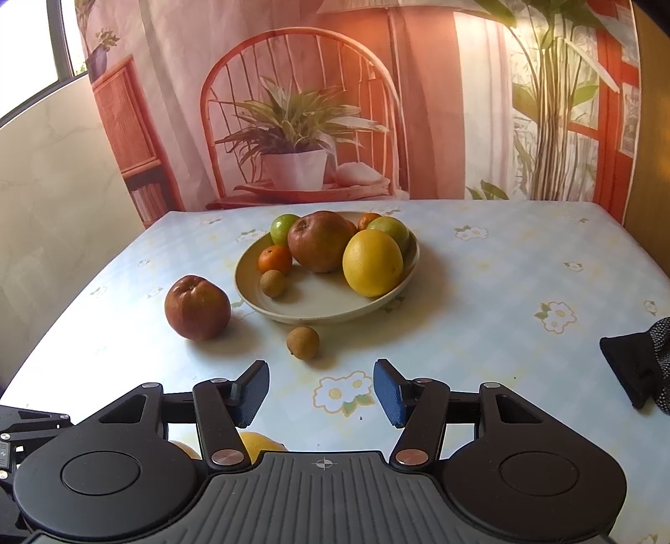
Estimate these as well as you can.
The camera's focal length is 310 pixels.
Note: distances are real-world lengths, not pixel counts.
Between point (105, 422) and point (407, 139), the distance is 22.4 inches.
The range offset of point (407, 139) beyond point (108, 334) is 6.3 inches.
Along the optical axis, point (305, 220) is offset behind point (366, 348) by 2.2 inches.
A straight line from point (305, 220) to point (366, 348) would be 5.6 inches long.
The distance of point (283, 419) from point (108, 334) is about 10.8 inches.
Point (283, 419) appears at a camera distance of 8.5 inches.
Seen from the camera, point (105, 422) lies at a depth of 2.4 inches.
